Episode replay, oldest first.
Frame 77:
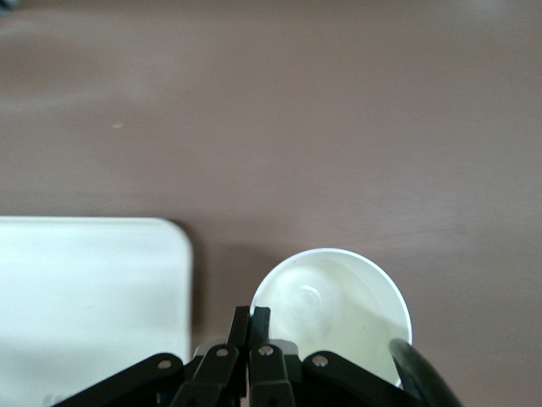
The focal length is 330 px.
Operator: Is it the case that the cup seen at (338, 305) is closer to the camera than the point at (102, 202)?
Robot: Yep.
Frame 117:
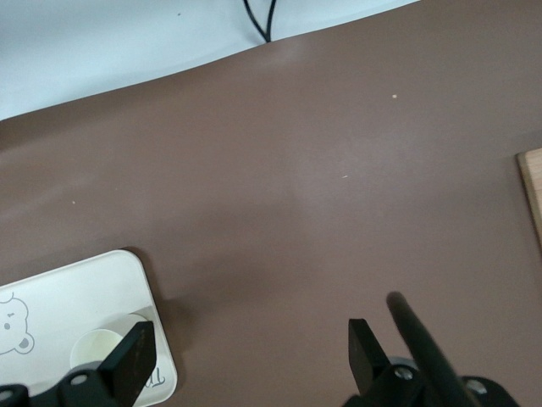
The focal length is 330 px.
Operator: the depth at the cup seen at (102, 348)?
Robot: 15.4 inches.
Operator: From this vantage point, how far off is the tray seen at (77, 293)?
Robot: 18.1 inches.
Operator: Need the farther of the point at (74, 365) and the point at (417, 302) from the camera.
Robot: The point at (417, 302).
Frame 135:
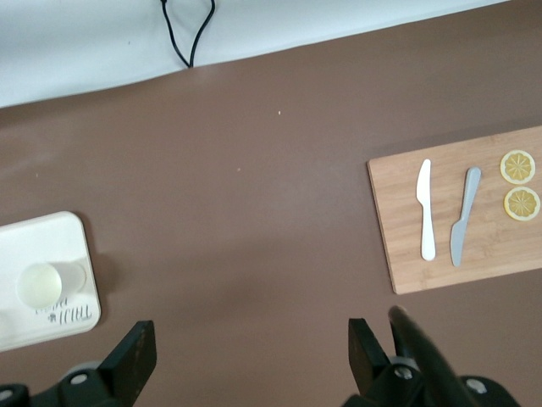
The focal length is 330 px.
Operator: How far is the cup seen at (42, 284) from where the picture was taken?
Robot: 21.0 inches.
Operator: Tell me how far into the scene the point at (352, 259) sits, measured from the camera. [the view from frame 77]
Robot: 6.6 inches.
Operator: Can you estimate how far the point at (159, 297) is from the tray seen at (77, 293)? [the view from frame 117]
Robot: 4.6 inches.
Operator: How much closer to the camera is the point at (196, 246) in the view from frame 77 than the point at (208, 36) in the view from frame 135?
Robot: 13.0 inches.
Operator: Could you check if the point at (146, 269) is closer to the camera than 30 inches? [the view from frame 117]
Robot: Yep.
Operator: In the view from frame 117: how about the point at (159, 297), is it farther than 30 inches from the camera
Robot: Nope.
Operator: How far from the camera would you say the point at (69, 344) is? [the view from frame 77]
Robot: 10.7 inches.
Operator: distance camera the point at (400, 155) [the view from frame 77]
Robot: 11.1 inches.
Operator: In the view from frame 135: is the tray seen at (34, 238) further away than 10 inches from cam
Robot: Yep.
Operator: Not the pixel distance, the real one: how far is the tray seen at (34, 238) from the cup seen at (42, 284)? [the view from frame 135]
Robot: 4.6 inches.
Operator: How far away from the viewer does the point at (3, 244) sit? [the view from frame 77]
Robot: 11.0 inches.
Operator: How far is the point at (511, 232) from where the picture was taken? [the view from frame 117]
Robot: 17.2 inches.
